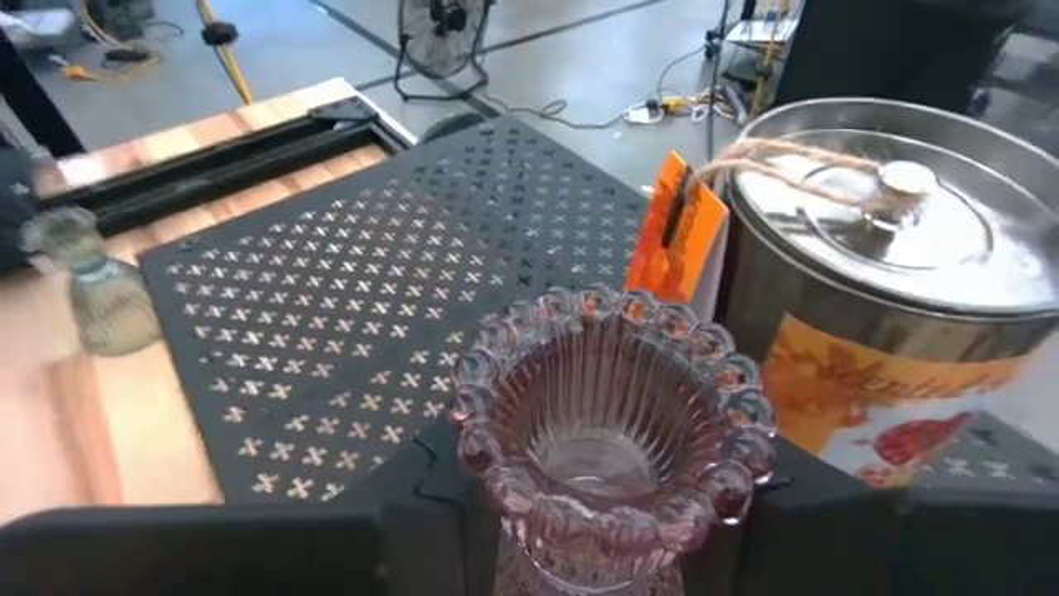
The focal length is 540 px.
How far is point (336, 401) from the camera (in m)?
0.189
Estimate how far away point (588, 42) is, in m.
3.061
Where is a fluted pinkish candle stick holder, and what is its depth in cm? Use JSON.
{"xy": [611, 421], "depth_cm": 8.6}
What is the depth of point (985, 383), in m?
0.109
